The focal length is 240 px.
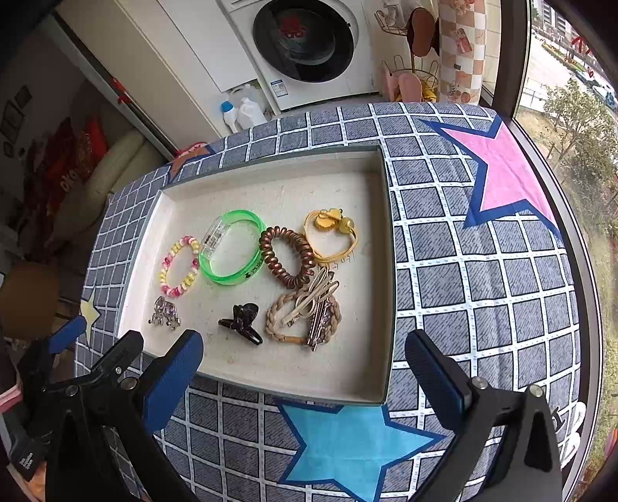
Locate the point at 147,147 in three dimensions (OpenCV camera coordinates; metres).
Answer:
(-0.895, -0.595, 1.022)

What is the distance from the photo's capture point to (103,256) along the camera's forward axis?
1.105 ft

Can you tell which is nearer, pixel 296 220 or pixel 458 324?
pixel 458 324

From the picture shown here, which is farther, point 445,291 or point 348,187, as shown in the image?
point 348,187

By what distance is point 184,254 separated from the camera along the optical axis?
256 mm

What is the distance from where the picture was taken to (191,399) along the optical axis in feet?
0.604

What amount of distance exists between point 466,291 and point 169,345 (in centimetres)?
29.1

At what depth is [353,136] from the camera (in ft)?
0.856

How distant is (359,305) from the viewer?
0.179 meters

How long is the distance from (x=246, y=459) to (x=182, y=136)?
125.1 centimetres

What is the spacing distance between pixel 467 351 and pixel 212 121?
1278 millimetres

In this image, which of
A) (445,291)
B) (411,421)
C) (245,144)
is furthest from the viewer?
(245,144)

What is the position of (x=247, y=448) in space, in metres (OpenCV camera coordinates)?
(-0.053, 0.173, 0.151)

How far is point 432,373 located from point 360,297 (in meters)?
0.105

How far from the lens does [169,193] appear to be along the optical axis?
0.287 m

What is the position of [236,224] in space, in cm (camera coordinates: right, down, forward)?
(-7.7, -2.8, 24.7)

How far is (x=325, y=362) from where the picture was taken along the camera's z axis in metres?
0.168

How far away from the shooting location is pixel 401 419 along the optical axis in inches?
5.33

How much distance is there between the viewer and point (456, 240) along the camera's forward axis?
0.177m

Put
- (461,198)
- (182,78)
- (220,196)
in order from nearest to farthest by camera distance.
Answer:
(461,198) → (220,196) → (182,78)

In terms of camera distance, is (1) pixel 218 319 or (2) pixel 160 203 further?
(2) pixel 160 203

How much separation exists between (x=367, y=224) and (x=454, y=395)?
0.533 ft

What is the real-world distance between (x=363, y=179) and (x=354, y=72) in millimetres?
1172
